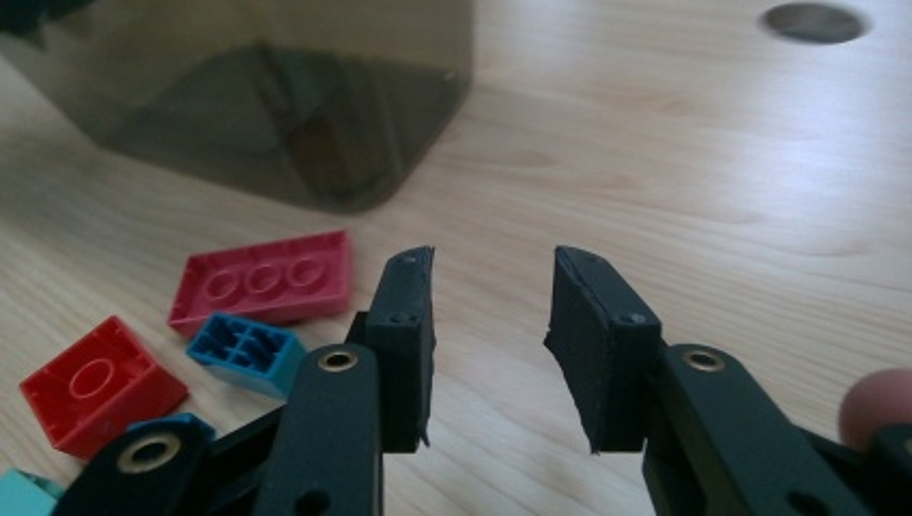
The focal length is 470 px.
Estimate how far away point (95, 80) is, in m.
0.199
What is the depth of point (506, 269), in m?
0.175
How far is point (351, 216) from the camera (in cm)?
20.4
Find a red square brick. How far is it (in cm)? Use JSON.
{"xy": [100, 385], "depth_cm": 15.7}
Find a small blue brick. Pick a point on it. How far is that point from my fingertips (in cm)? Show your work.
Where the fingertips would meet: pixel (491, 285), depth: about 11.2 cm
Small blue brick: pixel (246, 351), depth: about 15.4 cm
Forward = object depth - fingertip depth = 15.4 - 11.2 = 4.2 cm
Right of the fingertips: about -7.8 cm
Down from the fingertips: about 2.5 cm
Total distance = sqrt(forward^2 + right^2 + down^2) = sqrt(4.2^2 + (-7.8)^2 + 2.5^2) = 9.2 cm
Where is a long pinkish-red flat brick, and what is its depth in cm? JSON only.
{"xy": [265, 278], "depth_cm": 17.9}
